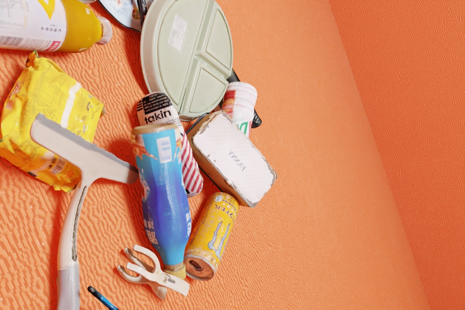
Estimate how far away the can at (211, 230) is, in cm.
63.5
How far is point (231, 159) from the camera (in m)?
0.651
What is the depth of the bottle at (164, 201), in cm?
53.9
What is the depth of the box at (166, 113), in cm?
60.1
